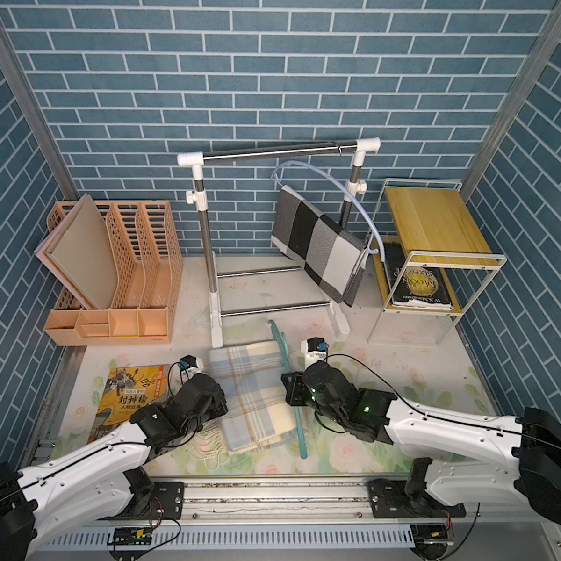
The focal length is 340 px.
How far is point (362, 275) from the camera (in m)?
0.895
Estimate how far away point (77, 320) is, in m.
0.951
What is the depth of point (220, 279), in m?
1.152
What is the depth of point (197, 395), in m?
0.619
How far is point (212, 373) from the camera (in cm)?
87.0
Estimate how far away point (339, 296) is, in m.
0.956
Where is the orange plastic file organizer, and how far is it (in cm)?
(147, 278), 105.6 cm
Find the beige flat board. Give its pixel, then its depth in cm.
(86, 259), 101.8 cm
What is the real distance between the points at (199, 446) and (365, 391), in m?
0.427
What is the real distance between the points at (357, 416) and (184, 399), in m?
0.311
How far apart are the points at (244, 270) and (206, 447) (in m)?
0.561
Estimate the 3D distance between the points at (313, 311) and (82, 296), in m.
0.669
